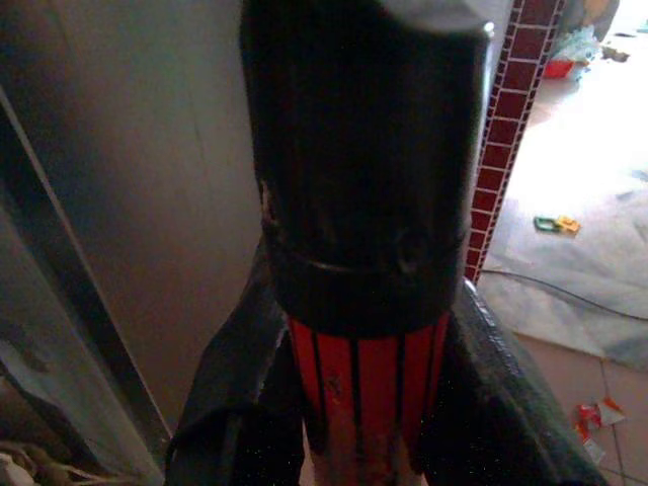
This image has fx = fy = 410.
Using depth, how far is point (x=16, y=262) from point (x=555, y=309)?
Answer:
~109.6 centimeters.
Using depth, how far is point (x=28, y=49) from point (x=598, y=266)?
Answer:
~133.4 centimeters.
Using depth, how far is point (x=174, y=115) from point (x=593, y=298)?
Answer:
~110.9 centimeters.
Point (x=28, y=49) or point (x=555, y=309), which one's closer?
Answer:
Point (x=28, y=49).
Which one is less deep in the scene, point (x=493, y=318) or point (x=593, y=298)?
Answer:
Point (x=493, y=318).
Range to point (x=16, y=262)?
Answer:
~35.8 centimeters.
